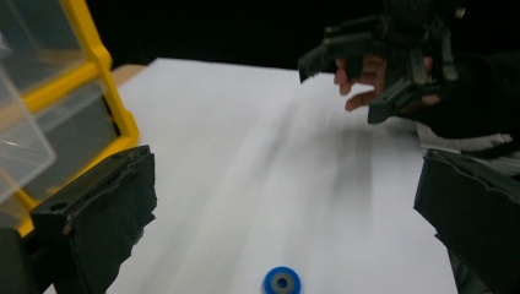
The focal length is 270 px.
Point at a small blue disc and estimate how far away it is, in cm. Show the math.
Pixel: (282, 283)
Edge pixels: (264, 280), (298, 280)
Size in pixels = 298 − 264 = 34 px
Real size ≈ 2.7 cm
Distance from the camera = focal length × real size / size in pixels = 270 × 2.7 / 34 = 21.4 cm
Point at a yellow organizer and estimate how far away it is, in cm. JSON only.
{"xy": [57, 60], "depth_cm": 23.7}
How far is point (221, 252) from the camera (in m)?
0.238
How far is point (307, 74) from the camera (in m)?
0.271
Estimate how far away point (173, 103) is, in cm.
43.5
